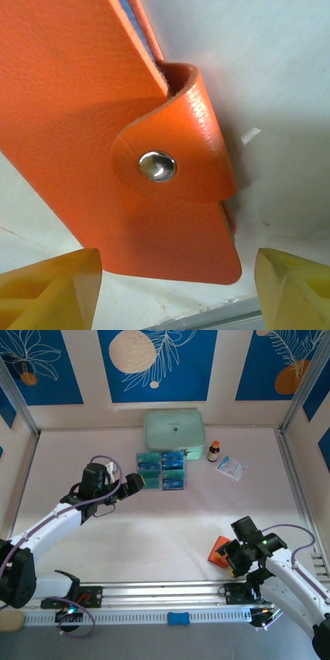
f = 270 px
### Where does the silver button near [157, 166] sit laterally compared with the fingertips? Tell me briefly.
0.6 centimetres to the left or so.

